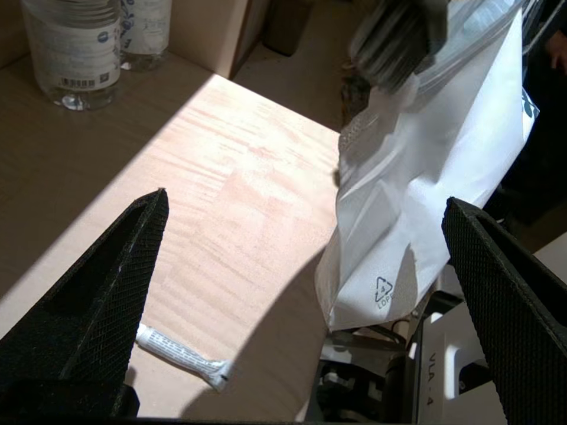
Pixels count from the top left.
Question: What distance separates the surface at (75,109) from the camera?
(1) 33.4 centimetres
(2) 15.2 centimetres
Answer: (1) 33.4 centimetres

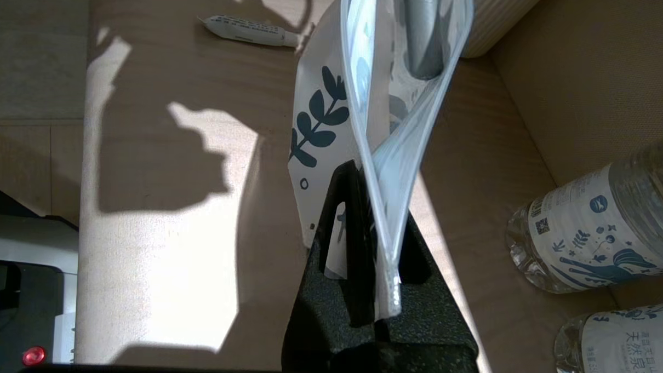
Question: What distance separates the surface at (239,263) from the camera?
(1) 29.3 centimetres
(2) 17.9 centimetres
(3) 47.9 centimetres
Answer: (2) 17.9 centimetres

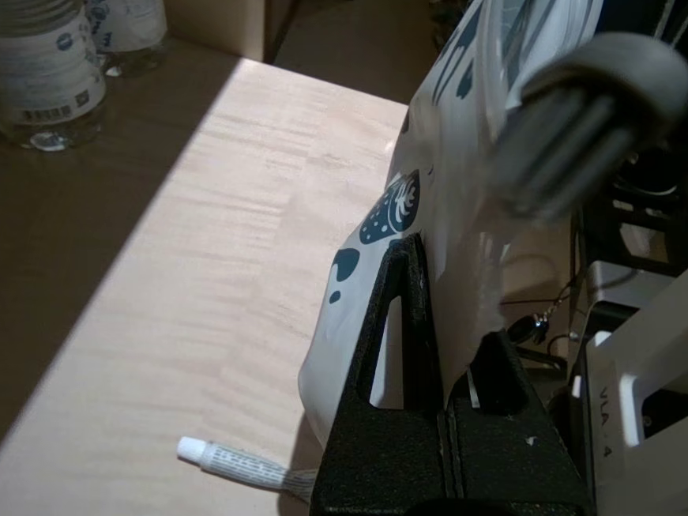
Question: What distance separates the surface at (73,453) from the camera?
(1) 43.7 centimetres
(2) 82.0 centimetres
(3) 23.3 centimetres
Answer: (3) 23.3 centimetres

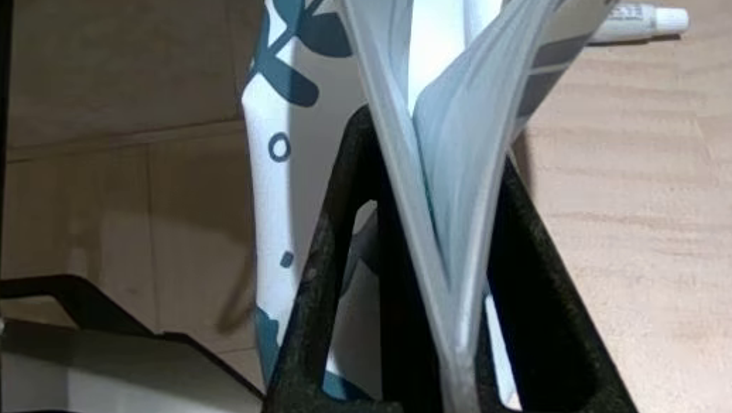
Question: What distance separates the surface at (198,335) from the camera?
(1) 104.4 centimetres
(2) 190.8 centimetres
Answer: (1) 104.4 centimetres

